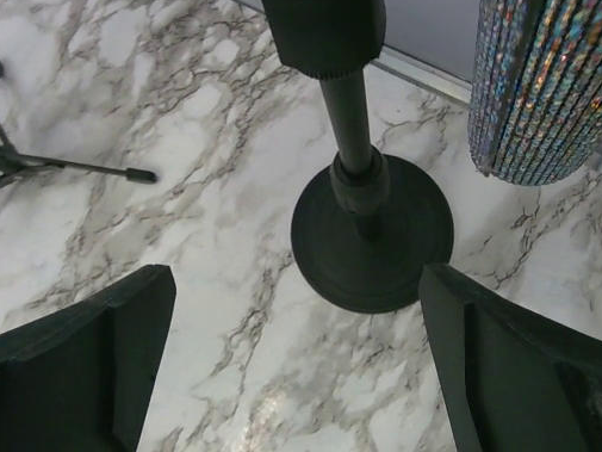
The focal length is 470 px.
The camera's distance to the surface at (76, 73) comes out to 39.9 centimeters.
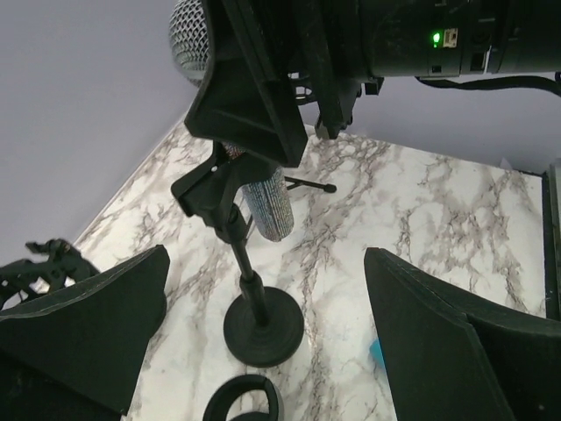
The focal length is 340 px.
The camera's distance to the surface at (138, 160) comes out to 68.2 centimeters.
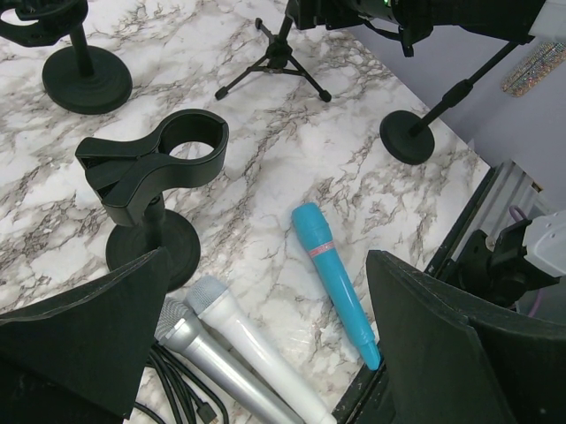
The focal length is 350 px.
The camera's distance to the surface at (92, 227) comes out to 41.9 centimeters.
